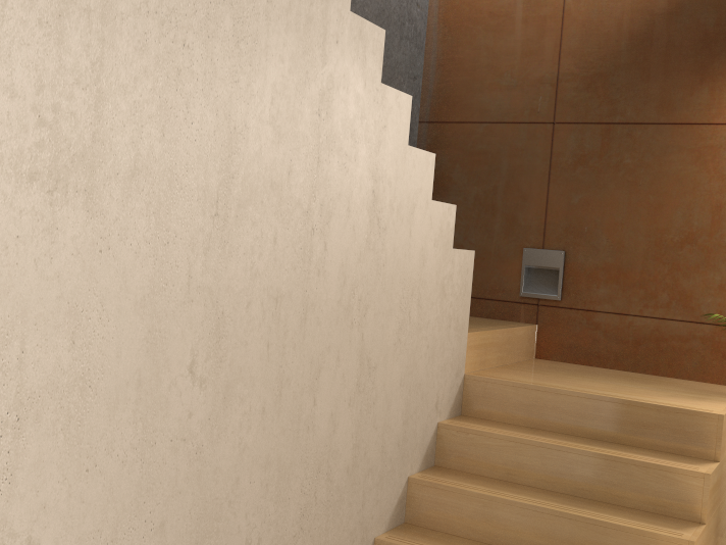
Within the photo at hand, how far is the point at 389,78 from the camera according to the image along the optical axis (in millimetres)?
4840

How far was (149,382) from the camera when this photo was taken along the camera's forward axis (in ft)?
7.14

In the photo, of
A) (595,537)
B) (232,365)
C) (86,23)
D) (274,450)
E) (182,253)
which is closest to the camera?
(86,23)

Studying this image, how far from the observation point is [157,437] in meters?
2.22

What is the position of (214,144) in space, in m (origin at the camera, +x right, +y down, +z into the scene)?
(-0.38, -0.33, 2.31)

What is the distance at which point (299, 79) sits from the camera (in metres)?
2.63

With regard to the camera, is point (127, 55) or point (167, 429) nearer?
point (127, 55)

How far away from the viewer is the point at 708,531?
3346mm

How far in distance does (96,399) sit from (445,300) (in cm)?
195

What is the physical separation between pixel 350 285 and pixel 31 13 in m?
1.50

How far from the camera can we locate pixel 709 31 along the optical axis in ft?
14.7

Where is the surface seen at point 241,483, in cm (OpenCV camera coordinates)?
(-34, 59, 256)

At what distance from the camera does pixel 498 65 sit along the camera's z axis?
4990 mm

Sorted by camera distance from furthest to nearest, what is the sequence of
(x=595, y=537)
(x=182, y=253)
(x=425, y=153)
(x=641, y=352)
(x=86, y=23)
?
1. (x=641, y=352)
2. (x=425, y=153)
3. (x=595, y=537)
4. (x=182, y=253)
5. (x=86, y=23)

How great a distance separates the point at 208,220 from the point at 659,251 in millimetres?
2938

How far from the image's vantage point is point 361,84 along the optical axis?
2.96m

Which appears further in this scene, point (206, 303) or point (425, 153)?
point (425, 153)

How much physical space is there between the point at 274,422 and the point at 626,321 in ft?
8.34

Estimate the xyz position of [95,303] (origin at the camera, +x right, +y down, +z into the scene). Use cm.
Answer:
(-60, 7, 199)

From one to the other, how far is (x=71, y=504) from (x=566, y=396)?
232cm

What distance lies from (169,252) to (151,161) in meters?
0.23

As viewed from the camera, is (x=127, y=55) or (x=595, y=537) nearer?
(x=127, y=55)

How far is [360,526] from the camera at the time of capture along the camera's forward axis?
10.6 feet
